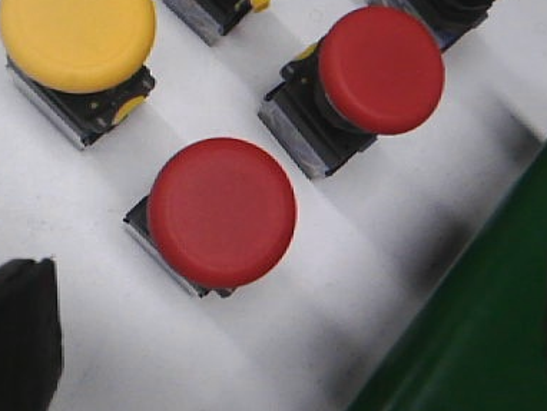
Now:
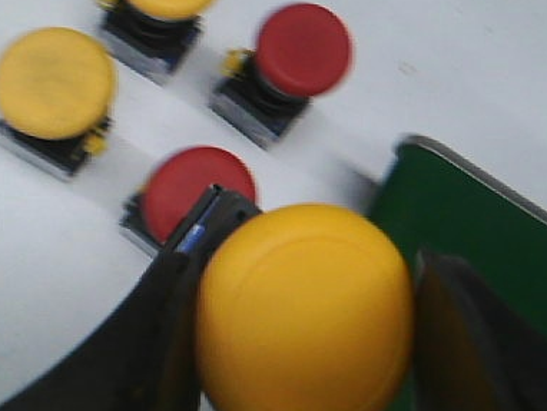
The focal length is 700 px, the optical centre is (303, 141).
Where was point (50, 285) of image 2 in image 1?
[169, 149]
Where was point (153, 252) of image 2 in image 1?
[289, 135]
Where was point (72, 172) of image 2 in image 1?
[219, 28]
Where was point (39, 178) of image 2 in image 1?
[178, 33]
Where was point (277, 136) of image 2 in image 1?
[441, 46]
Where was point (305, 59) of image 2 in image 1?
out of view
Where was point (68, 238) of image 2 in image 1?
[196, 104]
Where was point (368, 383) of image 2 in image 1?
moved
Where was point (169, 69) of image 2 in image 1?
out of view
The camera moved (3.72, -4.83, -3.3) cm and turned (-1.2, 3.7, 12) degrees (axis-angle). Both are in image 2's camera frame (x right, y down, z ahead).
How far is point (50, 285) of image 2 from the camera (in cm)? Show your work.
Match in image 1: (169, 149)
Lens distortion: small
Without the rotation = (169, 149) rotated by (1.2, -3.7, -12) degrees = (125, 167)
Shift in y = 167 - 285 = -118 px
Pixels from centre = 167 - 141 = 26 px
Depth = (focal length * move down - pixels from centre * move ahead) / shift = (700 * (-4.83) - 26 * (-3.3)) / (-118) = (-3381 - (-85.8)) / (-118) = -3295.2 / (-118) = 27.9 cm
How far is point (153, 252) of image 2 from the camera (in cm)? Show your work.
Match in image 1: (289, 135)
Lens distortion: small
Without the rotation = (289, 135) rotated by (1.2, -3.7, -12) degrees = (241, 128)
Shift in y = 128 - 252 = -124 px
Pixels from centre = 128 - 141 = -13 px
Depth = (focal length * move down - pixels from centre * move ahead) / shift = (700 * (-4.83) - (-13) * (-3.3)) / (-124) = (-3381 - 42.9) / (-124) = -3423.9 / (-124) = 27.6 cm
